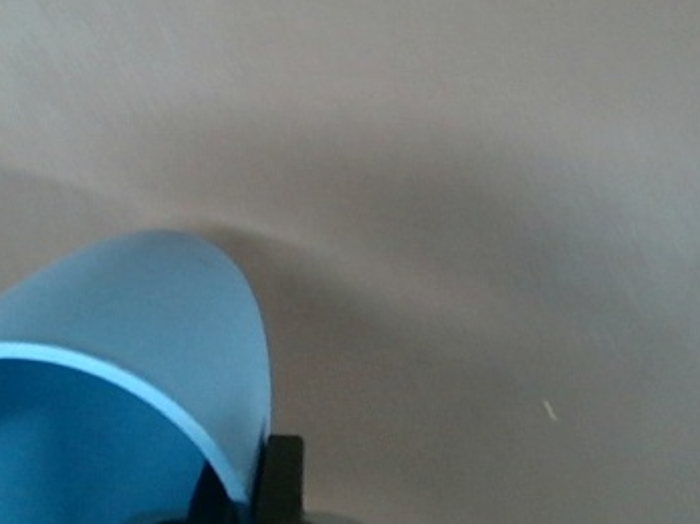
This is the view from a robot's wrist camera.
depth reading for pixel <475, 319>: 28.5cm
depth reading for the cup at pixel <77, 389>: 20.3cm
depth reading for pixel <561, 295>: 28.8cm
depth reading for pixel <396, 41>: 26.3cm
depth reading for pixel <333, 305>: 27.7cm
